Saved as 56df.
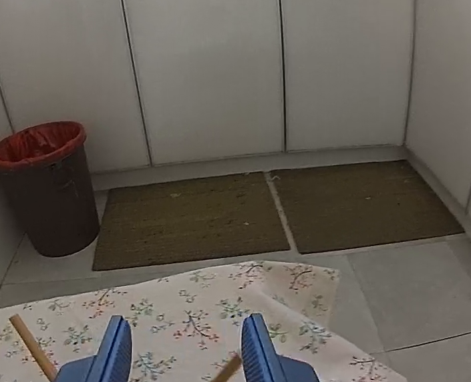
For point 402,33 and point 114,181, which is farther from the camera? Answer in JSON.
{"answer": "point 114,181"}
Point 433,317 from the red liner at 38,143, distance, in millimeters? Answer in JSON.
{"answer_mm": 1069}
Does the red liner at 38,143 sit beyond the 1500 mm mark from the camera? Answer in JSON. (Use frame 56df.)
{"answer": false}
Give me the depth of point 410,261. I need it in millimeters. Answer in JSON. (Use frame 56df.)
{"answer_mm": 930}
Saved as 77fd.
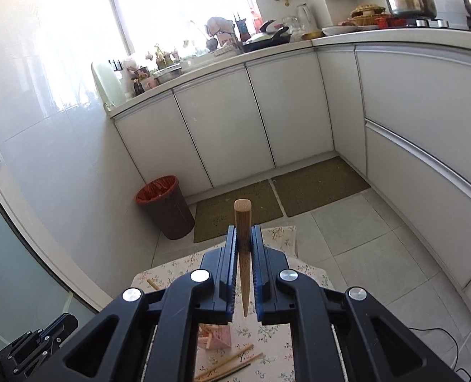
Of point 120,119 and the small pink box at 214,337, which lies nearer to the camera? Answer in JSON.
{"answer": "small pink box at 214,337"}
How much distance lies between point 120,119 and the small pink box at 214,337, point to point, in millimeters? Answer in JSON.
{"answer_mm": 1167}
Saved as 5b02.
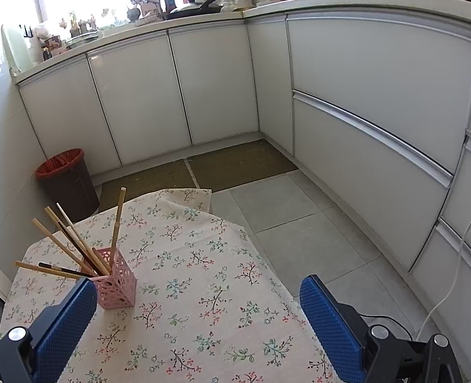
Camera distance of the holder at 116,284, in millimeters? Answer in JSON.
{"answer_mm": 363}
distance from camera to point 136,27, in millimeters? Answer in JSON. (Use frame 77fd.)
{"answer_mm": 1297}
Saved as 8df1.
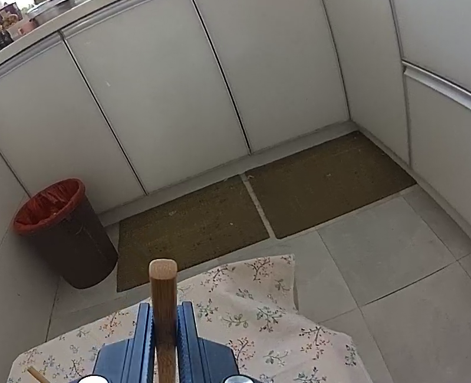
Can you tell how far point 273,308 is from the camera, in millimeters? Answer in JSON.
{"answer_mm": 538}
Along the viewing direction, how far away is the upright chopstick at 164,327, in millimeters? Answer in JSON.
{"answer_mm": 104}
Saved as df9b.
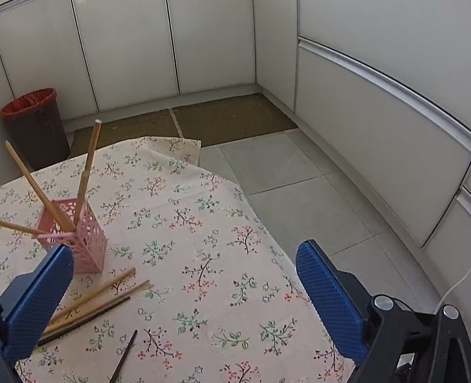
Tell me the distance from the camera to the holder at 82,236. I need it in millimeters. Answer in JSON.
{"answer_mm": 325}
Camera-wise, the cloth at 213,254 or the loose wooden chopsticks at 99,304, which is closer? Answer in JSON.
{"answer": "loose wooden chopsticks"}
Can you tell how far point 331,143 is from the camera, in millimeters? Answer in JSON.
{"answer_mm": 919}
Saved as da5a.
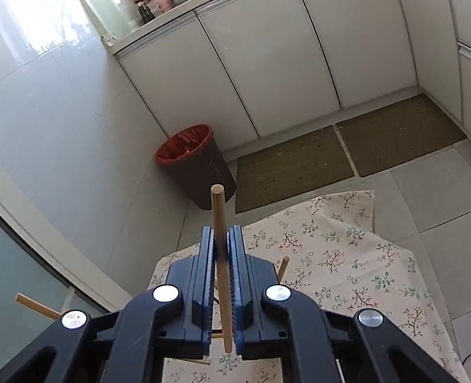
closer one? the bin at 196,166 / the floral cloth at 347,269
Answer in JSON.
{"answer": "floral cloth"}
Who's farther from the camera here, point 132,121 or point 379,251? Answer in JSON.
{"answer": "point 132,121"}
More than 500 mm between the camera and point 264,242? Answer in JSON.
{"answer": true}
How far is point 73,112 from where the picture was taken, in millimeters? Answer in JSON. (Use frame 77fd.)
{"answer_mm": 750}
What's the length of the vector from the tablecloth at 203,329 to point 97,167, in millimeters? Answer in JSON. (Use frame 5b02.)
{"answer_mm": 1164}
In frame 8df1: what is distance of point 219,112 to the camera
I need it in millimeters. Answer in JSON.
{"answer_mm": 1180}
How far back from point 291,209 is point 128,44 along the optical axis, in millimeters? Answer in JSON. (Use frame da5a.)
{"answer_mm": 357}
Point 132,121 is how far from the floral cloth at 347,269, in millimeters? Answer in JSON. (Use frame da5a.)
{"answer_mm": 966}
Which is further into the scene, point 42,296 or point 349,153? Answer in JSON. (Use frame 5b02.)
{"answer": "point 349,153"}
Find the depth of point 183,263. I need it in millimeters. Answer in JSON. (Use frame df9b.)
{"answer_mm": 393}
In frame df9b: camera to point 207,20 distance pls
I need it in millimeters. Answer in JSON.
{"answer_mm": 1065}
